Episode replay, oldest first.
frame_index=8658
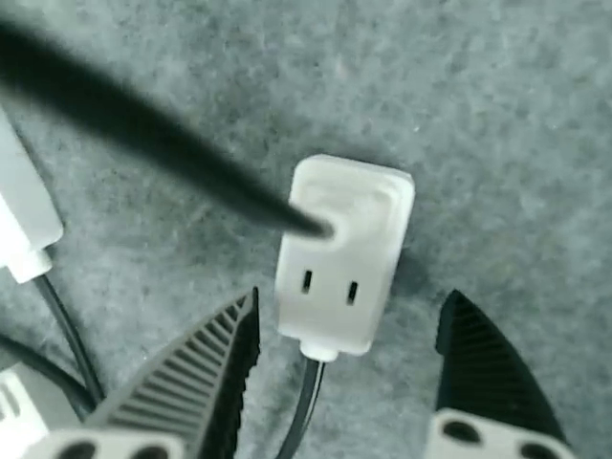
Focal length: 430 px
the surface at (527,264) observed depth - 0.116m
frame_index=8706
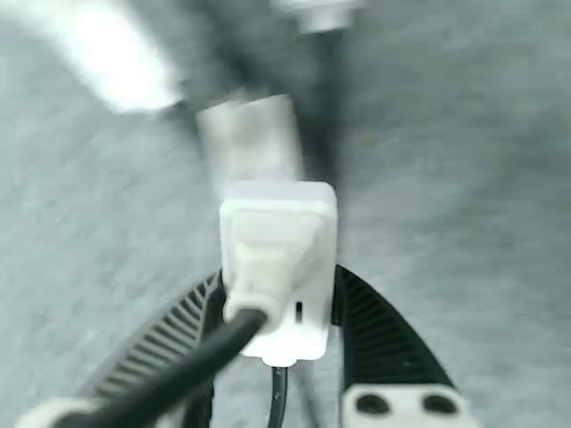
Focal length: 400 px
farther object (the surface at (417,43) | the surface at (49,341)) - the surface at (49,341)
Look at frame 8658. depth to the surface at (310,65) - 0.108m
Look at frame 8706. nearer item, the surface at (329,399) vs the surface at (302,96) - the surface at (302,96)
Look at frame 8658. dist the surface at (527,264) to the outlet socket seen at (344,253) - 0.050m
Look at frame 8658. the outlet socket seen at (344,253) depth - 0.107m
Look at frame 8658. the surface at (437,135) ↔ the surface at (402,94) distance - 0.014m
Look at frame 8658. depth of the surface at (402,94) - 0.109m
